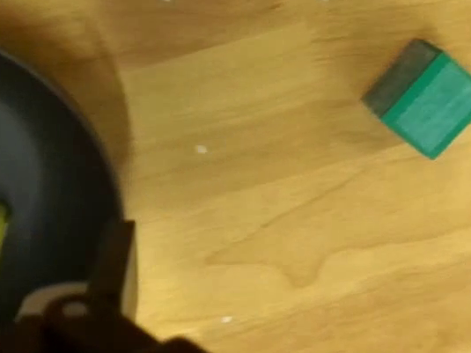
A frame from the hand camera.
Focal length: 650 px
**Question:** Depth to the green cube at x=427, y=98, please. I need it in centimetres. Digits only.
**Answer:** 29.4

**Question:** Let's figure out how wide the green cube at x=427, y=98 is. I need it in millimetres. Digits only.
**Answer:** 44

